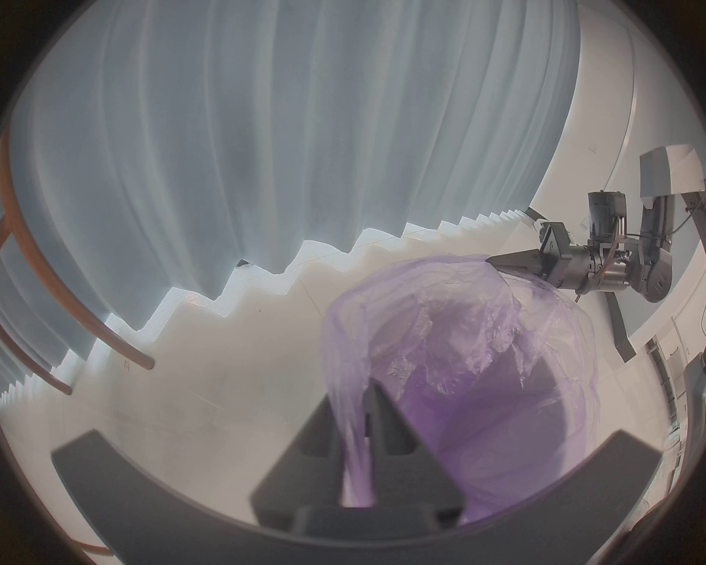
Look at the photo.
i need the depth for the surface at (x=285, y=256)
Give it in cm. 42.3
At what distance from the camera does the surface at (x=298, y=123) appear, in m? 0.298
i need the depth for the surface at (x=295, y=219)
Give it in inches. 16.8
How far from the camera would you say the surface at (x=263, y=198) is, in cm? 29.7
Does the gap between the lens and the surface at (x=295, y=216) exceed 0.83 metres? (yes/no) no
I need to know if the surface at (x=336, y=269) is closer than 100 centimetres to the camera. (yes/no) yes
